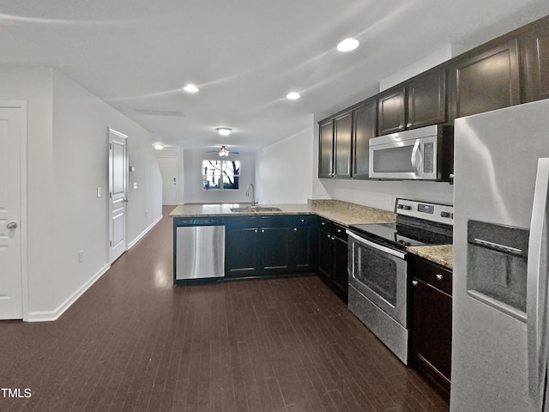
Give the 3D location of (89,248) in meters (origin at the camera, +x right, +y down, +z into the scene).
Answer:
(-2.31, 0.53, 3.68)

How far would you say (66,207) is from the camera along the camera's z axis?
10.1 feet

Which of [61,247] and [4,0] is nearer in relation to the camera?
[4,0]

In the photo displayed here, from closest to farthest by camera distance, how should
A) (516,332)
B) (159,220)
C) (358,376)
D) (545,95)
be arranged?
(516,332)
(545,95)
(358,376)
(159,220)

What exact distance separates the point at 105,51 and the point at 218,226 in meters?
2.17

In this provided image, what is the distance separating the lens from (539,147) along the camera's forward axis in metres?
1.10

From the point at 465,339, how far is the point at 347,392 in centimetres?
84

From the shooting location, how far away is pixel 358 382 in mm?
2006

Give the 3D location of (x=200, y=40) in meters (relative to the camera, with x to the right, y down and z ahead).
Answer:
(-0.57, -1.26, 2.25)

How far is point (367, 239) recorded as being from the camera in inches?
104

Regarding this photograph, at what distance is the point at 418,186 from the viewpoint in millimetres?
3018

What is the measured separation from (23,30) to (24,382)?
2429mm

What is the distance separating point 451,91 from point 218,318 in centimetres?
281

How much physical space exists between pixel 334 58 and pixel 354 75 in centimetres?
51

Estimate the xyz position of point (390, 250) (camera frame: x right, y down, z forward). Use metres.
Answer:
(0.89, 0.34, 2.25)

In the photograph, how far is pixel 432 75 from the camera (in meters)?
2.36

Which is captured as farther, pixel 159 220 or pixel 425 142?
pixel 159 220

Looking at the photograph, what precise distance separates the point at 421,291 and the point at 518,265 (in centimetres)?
84

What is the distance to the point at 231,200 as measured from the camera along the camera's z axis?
510 inches

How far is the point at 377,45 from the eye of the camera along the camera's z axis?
233cm

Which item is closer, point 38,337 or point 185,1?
point 185,1

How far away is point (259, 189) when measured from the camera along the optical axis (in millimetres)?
11516

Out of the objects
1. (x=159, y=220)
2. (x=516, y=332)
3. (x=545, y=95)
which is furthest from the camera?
(x=159, y=220)
